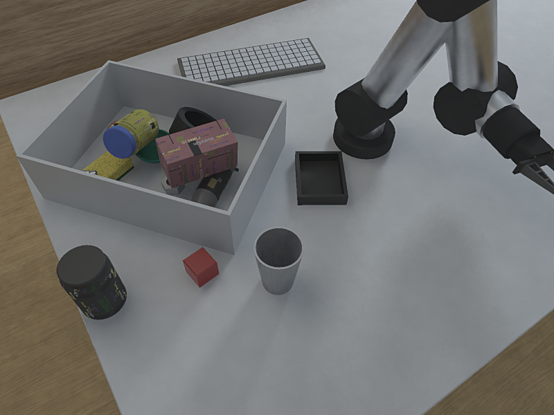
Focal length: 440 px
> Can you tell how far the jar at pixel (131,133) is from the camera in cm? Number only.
81.3
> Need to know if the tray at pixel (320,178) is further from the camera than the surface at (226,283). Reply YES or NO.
YES
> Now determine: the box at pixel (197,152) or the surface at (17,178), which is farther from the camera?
surface at (17,178)
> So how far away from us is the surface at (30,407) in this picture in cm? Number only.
123.6
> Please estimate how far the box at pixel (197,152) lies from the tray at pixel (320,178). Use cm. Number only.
26.4
